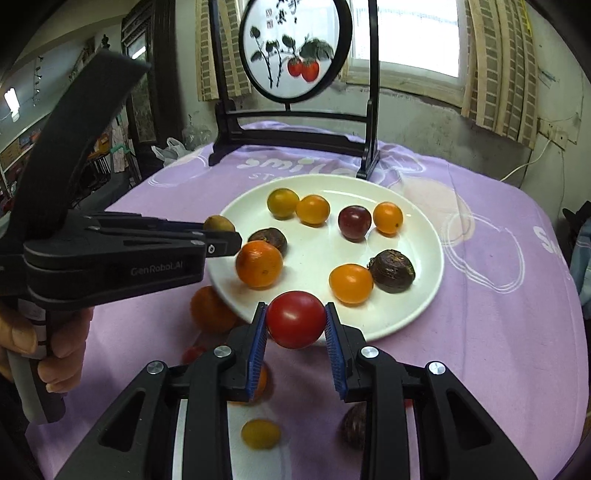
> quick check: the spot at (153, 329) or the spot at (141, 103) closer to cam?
The spot at (153, 329).
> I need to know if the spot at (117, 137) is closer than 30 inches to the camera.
No.
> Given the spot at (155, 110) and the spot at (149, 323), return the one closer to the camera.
The spot at (149, 323).
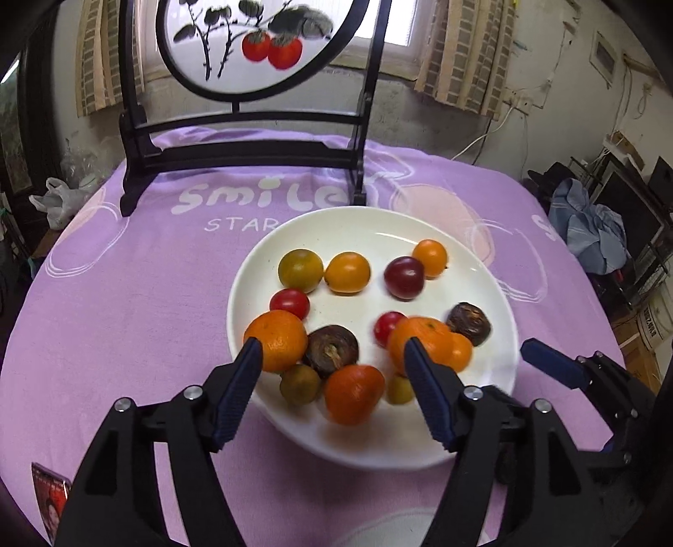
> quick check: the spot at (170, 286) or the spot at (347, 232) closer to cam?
The spot at (170, 286).
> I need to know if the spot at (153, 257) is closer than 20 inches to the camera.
Yes.
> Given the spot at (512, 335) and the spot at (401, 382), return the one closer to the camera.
The spot at (401, 382).
